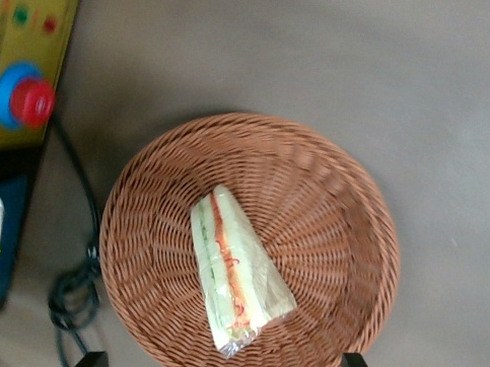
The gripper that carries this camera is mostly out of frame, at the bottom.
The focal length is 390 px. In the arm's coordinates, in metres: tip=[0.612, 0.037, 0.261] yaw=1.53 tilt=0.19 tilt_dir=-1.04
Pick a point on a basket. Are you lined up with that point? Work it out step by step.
Basket: pixel (340, 202)
Spot straight below the gripper: (281, 219)
Error right in the picture ~ 0.057 m
Error up in the picture ~ 0.018 m
Picture right, in the arm's axes = (cos(yaw), sin(yaw)) = (cos(1.53), sin(1.53)) = (0.041, 0.999)
Picture up, in the arm's axes = (-sin(yaw), cos(yaw)) = (-0.999, 0.041)
Move = error right * picture right + error up * picture up = 0.057 * (0.041, 0.999) + 0.018 * (-0.999, 0.041) = (-0.016, 0.058) m
Target = tip + move = (0.612, 0.037) + (-0.016, 0.058) = (0.596, 0.095) m
Distance to move = sqrt((-0.016)**2 + 0.058**2) = 0.060 m
Lined up (within 0.02 m)? 0.060 >= 0.02, so no
